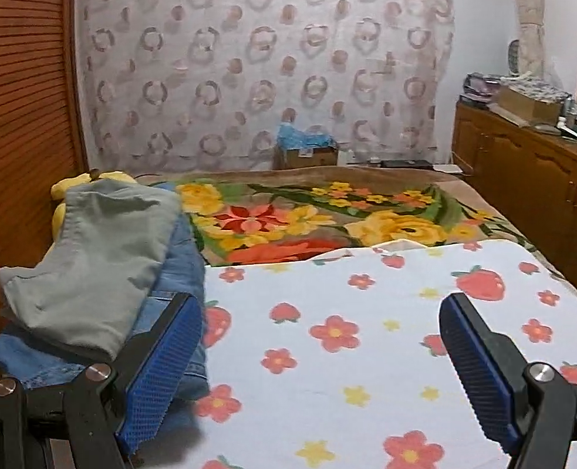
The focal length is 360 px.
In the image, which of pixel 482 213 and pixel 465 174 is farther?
pixel 465 174

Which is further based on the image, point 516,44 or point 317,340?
point 516,44

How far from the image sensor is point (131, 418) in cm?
6.8

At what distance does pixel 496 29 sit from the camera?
1.796 m

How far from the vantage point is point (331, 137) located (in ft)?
6.760

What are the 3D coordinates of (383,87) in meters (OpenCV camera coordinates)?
(0.552, -0.864, 1.963)

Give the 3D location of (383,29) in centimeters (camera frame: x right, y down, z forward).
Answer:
(52.7, -117.6, 179.8)

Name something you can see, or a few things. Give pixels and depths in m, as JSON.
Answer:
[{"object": "wooden sideboard", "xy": [552, 175], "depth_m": 1.340}, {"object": "floral blanket", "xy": [329, 223], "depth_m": 1.178}, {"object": "white strawberry-print sheet", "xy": [357, 400], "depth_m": 0.300}]

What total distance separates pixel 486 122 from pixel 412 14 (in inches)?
30.45

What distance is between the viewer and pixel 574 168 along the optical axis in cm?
118.8

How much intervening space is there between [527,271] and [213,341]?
1.423 ft

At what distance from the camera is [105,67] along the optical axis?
175.6 cm

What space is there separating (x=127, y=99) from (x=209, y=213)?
1170 mm

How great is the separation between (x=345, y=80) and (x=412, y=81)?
412mm

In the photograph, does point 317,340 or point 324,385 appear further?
point 317,340

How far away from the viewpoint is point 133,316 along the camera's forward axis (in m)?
0.243

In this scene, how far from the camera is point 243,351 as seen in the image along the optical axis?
1.159ft

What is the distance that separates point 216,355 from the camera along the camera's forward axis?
34.8 centimetres
